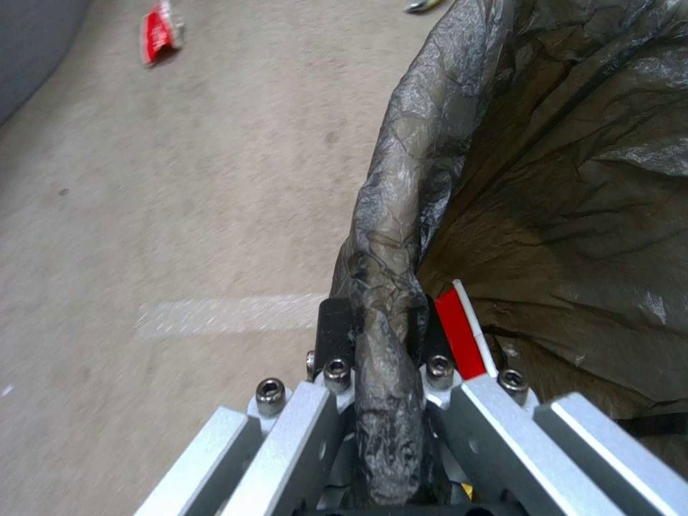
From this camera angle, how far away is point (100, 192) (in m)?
0.56

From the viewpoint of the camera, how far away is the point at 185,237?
533mm

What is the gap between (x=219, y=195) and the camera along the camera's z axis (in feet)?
1.85

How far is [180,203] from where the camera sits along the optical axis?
0.56m
